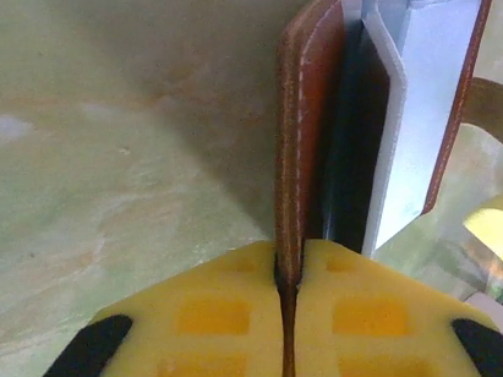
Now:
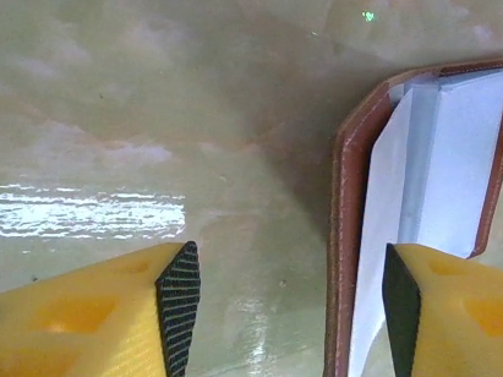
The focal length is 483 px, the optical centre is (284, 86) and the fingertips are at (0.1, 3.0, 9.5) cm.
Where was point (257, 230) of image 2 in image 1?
[183, 212]
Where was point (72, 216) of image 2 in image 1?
out of view
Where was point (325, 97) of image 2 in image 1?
[266, 22]
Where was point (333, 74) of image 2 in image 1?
out of view
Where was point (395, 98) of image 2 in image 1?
[353, 15]
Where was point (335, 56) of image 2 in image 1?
out of view
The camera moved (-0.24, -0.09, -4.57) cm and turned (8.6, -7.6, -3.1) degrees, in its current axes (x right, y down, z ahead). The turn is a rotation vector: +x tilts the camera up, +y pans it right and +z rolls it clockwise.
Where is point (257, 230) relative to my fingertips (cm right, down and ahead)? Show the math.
In image 1: (183, 212)
Lens distortion: small
With the camera's turn undone = (183, 212) rotated by (-8.6, 7.6, 3.1) degrees = (236, 286)
Disparity in y = 286 − 230 = 56 px
Pixels from centre = 286 − 86 = 200 px
Depth = (focal length × move down − pixels from centre × move ahead) / disparity = (483 × (-0.09) − 200 × (-4.57)) / 56 = (-43.47 − (-914)) / 56 = 870.53 / 56 = 15.5 cm
Right of the camera = (x − centre x) × depth / focal length = (257 − 284) × 15.5 / 483 = -0.9 cm
Down from the camera = (y − centre y) × depth / focal length = (230 − 86) × 15.5 / 483 = 4.6 cm
From the fingertips = (right, down, depth) − fingertips = (-0.9, 4.6, 15.5) − (0.1, 3.0, 9.5) = (-1.0, 1.6, 6.0) cm
Between the fingers? no
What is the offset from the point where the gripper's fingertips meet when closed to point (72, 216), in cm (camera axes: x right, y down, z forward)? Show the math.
In image 1: out of view, so can't triangulate
Estimated depth ≈ 12.0 cm
Right of the camera = (x − centre x) × depth / focal length = (72 − 284) × 12.0 / 483 = -5.3 cm
Down from the camera = (y − centre y) × depth / focal length = (216 − 86) × 12.0 / 483 = 3.2 cm
From the fingertips = (right, down, depth) − fingertips = (-5.3, 3.2, 12.0) − (0.1, 3.0, 9.5) = (-5.4, 0.2, 2.5) cm
Between the fingers? no
